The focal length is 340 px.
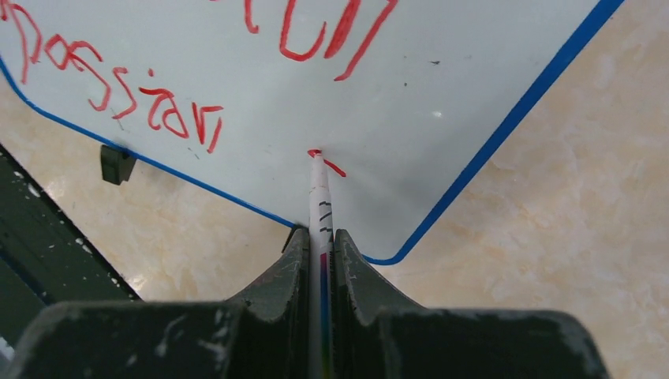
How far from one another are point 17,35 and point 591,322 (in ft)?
1.50

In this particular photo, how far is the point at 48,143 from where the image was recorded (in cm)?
28.9

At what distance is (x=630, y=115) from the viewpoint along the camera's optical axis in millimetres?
261

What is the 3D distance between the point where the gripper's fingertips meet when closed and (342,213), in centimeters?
6.9

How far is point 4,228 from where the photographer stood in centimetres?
29.6

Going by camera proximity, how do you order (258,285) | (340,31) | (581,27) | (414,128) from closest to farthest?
(258,285) < (581,27) < (340,31) < (414,128)

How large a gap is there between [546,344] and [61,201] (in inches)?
14.48

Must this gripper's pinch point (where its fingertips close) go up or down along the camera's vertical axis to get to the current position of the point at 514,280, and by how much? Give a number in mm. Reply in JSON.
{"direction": "down", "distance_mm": 53}

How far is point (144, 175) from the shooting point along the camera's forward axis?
0.943 ft

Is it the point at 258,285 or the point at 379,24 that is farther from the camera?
the point at 379,24

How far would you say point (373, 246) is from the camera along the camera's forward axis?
0.24m

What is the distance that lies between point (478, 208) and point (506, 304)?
85 millimetres

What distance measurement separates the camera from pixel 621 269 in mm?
274

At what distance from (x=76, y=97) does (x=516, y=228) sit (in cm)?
33.6

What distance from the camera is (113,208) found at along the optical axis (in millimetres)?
292

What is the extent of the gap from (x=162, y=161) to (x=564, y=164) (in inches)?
12.05

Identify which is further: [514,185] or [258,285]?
[514,185]

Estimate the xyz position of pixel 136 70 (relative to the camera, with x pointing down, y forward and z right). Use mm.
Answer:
(-67, 186, -110)

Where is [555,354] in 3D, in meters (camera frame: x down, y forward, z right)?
(0.015, 0.032, 0.021)

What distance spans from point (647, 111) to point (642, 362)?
0.673ft

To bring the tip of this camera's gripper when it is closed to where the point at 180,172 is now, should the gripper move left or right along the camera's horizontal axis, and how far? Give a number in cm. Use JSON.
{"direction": "left", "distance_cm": 10.7}

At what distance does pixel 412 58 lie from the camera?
0.14 meters

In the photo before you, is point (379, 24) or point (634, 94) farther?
point (634, 94)

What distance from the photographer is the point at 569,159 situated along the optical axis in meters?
0.27

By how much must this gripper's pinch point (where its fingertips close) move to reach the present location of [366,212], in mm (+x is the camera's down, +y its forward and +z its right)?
(-8, 61, 23)

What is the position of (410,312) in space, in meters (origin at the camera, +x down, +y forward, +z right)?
(0.012, 0.035, 0.008)

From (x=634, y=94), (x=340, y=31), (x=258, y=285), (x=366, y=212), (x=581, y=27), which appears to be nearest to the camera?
(x=258, y=285)
